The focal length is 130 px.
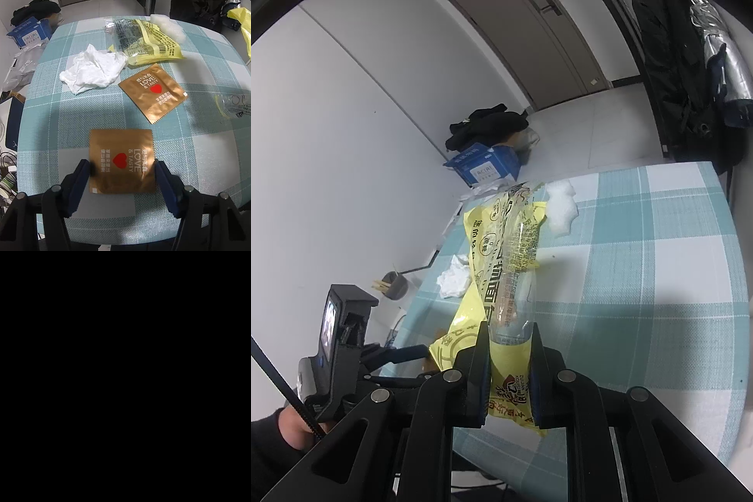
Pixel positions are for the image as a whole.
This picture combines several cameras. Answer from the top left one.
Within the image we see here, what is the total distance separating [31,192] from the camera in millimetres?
102

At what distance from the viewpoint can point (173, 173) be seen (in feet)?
0.381

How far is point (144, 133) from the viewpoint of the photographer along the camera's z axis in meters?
0.121

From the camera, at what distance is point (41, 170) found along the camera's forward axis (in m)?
0.111

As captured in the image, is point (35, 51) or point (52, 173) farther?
point (35, 51)

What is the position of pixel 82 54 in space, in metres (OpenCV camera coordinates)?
(-0.058, -0.097, 0.150)

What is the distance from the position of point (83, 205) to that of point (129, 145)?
7.5 cm

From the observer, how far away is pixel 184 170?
116mm

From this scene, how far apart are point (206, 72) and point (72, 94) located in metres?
0.195

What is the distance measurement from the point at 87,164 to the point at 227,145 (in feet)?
0.534

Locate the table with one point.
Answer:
(195, 156)

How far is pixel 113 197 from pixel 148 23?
0.260 metres

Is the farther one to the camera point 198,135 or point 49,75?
point 49,75

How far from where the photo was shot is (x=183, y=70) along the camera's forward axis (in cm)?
15.8

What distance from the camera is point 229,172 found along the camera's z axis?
11.4 centimetres

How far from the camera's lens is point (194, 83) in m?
0.151

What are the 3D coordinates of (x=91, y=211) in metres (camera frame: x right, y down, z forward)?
(-0.032, 0.083, 0.101)

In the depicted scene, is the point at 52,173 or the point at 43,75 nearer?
the point at 52,173
